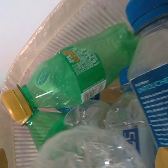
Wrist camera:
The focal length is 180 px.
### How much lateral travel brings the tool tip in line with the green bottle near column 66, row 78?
1.3 centimetres to the left or so.

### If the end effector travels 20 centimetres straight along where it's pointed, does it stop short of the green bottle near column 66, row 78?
No.

